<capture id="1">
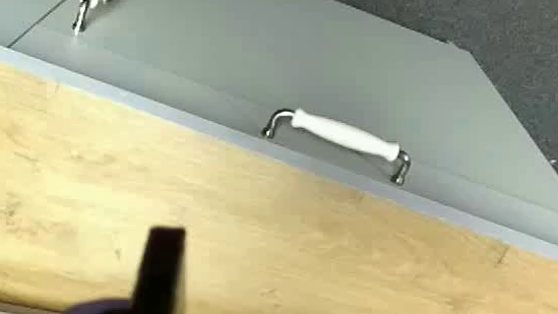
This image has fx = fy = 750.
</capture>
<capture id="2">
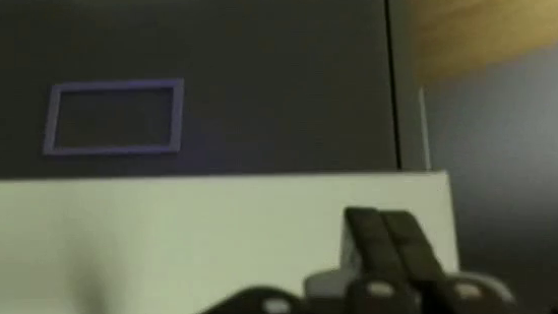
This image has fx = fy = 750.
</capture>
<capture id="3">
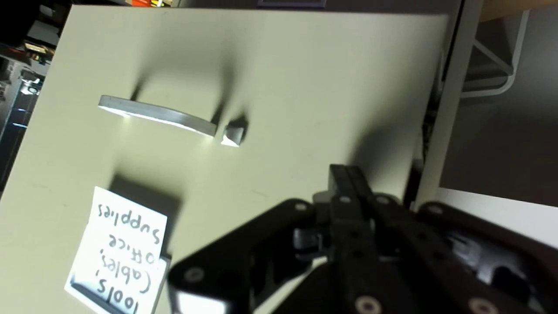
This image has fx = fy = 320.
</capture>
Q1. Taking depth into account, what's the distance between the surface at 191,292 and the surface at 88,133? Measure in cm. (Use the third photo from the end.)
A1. roughly 14.5 cm

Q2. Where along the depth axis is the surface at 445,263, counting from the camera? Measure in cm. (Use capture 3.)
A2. roughly 8.5 cm

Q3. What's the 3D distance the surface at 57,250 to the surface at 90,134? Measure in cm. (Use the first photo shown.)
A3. roughly 10.0 cm

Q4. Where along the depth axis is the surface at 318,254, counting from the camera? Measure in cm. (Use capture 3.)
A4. roughly 12.7 cm

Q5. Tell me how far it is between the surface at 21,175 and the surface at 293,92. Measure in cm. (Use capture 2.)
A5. roughly 18.0 cm

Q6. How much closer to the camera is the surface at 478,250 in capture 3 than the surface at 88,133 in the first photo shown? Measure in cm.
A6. 39.7 cm

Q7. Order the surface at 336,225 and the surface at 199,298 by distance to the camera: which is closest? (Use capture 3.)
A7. the surface at 199,298

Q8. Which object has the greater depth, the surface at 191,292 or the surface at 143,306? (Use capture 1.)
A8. the surface at 191,292

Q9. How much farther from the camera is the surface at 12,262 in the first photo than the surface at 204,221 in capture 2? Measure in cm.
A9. 26.2 cm

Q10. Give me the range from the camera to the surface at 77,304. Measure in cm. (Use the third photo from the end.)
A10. roughly 56.1 cm

